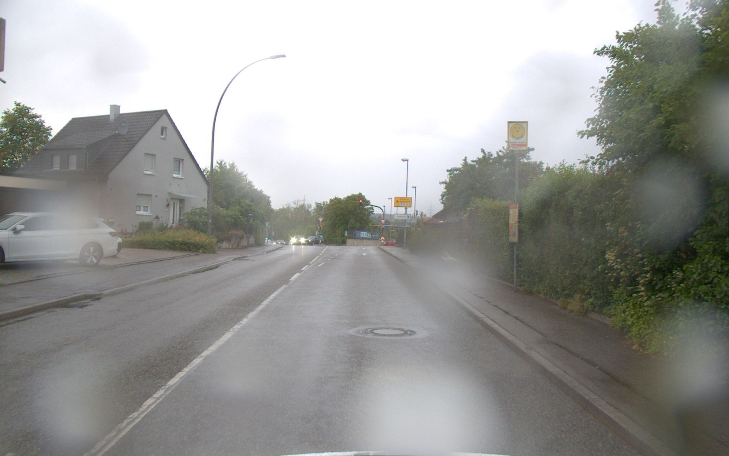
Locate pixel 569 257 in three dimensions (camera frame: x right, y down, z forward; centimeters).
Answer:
(341, 53, 1051)

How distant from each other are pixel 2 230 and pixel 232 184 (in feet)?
195

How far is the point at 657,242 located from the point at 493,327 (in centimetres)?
263

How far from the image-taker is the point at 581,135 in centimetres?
784

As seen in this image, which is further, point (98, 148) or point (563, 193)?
point (98, 148)

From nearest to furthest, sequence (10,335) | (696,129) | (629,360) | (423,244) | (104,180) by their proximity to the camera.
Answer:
1. (696,129)
2. (629,360)
3. (10,335)
4. (423,244)
5. (104,180)

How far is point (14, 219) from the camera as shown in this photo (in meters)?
16.7

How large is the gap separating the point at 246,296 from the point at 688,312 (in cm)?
903

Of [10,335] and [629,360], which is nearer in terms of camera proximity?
[629,360]

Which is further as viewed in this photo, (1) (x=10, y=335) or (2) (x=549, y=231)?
(2) (x=549, y=231)

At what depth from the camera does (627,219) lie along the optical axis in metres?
8.47

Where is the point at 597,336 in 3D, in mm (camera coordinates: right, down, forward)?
(2974, 1402, 8045)

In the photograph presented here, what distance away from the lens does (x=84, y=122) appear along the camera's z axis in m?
46.2

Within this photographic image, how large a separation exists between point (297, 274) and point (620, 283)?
12391 mm

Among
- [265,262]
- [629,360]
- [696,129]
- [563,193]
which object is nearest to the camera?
[696,129]

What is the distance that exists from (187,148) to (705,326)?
4161 centimetres

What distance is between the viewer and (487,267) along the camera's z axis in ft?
58.5

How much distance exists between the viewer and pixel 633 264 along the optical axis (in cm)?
826

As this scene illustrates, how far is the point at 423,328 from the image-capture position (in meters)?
9.32

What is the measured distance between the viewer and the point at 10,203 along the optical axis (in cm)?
1954

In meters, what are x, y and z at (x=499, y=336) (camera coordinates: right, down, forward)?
(1.83, 1.51, 8.68)

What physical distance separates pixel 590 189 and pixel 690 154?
3704mm

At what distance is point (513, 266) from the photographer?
14.5 m
